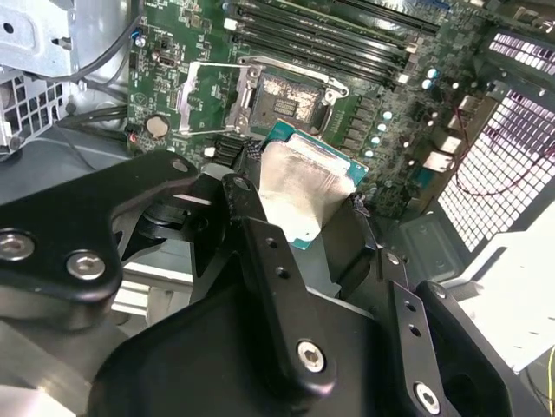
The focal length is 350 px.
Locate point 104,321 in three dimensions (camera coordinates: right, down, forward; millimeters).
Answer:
(-32, 21, 63)

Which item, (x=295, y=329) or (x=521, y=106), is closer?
(x=295, y=329)

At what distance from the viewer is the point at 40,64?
0.224m

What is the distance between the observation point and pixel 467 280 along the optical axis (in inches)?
10.19

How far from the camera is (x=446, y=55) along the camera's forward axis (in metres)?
0.290

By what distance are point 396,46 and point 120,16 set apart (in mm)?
235

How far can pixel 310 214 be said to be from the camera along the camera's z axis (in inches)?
6.07

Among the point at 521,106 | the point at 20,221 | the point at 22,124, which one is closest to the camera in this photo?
the point at 20,221

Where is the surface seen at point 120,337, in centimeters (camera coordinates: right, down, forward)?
(-2.8, 2.4, 6.2)

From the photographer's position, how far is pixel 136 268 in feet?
0.776

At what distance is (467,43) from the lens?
0.285 metres

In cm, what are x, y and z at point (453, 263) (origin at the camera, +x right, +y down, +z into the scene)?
(14.3, 4.5, 27.4)

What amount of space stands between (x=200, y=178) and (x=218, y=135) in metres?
0.234

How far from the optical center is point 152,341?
0.193 ft

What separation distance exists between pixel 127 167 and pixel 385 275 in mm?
81

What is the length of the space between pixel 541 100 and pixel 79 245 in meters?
0.294

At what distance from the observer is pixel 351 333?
0.267 feet

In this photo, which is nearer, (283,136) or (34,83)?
(283,136)

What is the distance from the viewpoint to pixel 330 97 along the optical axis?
0.308 m

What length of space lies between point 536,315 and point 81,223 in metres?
0.625

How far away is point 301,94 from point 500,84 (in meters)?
0.163

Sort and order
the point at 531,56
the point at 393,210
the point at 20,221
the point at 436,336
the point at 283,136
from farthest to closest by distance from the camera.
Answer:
1. the point at 393,210
2. the point at 531,56
3. the point at 283,136
4. the point at 436,336
5. the point at 20,221

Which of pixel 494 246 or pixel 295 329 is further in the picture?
pixel 494 246
